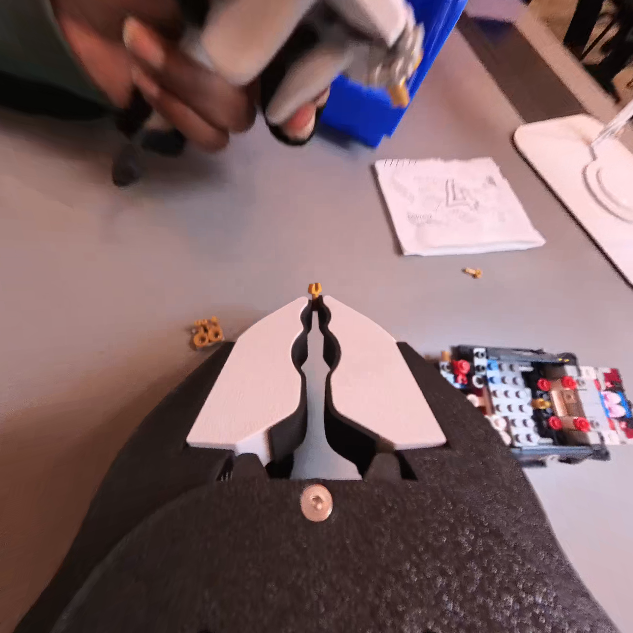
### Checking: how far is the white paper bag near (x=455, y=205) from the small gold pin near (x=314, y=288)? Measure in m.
0.17 m

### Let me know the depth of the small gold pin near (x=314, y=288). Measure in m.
0.14 m

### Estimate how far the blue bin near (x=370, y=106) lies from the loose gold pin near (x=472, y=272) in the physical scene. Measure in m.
0.15 m

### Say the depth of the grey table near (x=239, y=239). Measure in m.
0.19 m

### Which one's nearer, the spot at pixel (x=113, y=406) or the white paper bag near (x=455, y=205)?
the spot at pixel (x=113, y=406)

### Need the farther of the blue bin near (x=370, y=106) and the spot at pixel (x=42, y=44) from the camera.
the blue bin near (x=370, y=106)

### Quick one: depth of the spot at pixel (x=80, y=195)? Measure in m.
0.17 m

